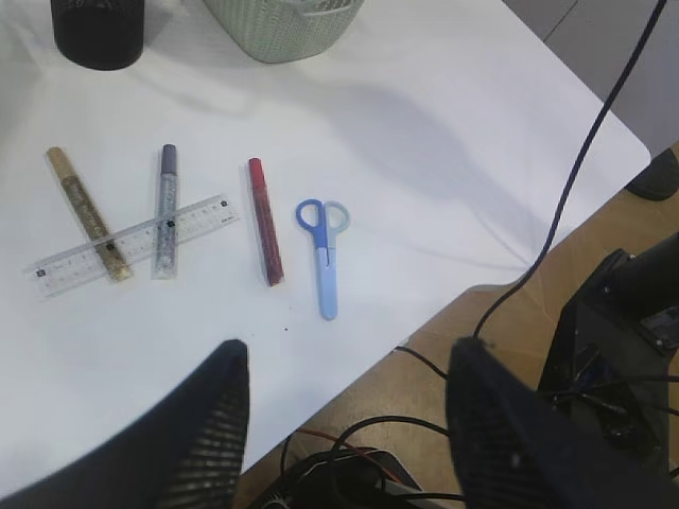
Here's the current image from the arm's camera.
Input: To decrease the gap between the ruler near (74, 267) and the red pen near (260, 196) by moving only the ruler near (74, 267), do I sweep it right or left in the image?
Output: right
Input: From the camera's view, which of left or right makes the statement 'the silver pen near (166, 243) lies to the ___ of the scissors near (324, 233)' true?
Output: left
Input: Which way, left or right, is the wrong direction to pan the camera to centre the silver pen near (166, 243)?
Output: right
Input: If the gripper pulled the red pen near (260, 196) sideways toward itself, which way would the red pen near (260, 196) slide, right or left, from the camera's view?
Output: right
Input: Using pixel coordinates with the origin at the top-left corner, does the scissors near (324, 233) have a larger x value than the ruler near (74, 267)?
Output: yes
